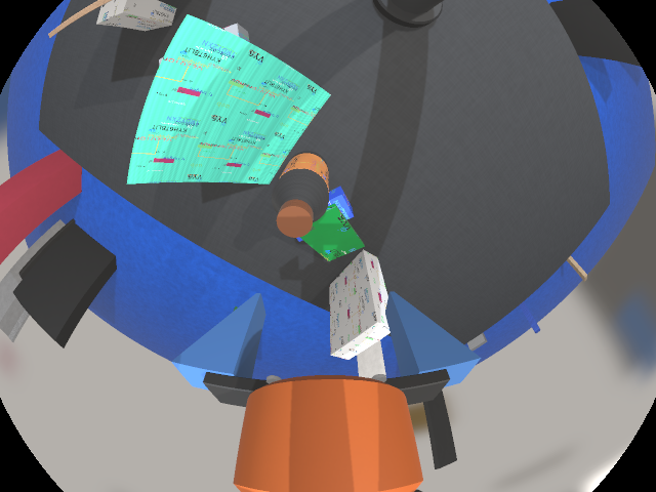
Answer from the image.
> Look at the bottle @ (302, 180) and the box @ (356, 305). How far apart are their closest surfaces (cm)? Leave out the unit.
13
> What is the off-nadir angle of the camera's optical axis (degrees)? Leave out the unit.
36
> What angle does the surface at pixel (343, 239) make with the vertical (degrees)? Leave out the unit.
66
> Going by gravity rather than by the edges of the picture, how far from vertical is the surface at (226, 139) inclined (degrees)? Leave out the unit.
38
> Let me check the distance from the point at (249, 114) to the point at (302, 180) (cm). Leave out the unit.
9
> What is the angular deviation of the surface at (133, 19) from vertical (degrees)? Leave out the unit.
1
